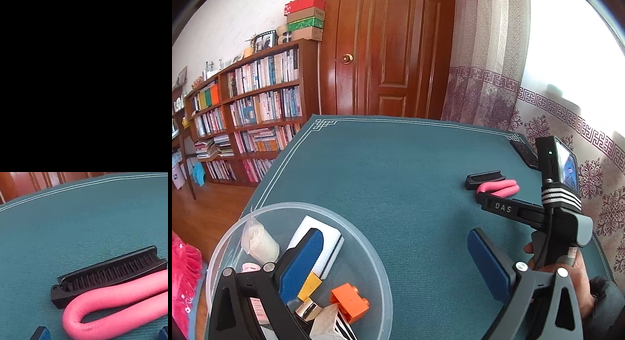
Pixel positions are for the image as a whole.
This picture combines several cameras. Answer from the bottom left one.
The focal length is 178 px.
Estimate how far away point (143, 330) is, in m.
0.126
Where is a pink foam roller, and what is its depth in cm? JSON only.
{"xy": [132, 300], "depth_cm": 12.8}
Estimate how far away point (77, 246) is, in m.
0.201
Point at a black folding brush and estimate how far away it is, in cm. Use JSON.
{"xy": [109, 273], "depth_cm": 14.6}
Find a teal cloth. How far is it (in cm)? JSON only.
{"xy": [106, 210], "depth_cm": 24.3}
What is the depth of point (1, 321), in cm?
15.3
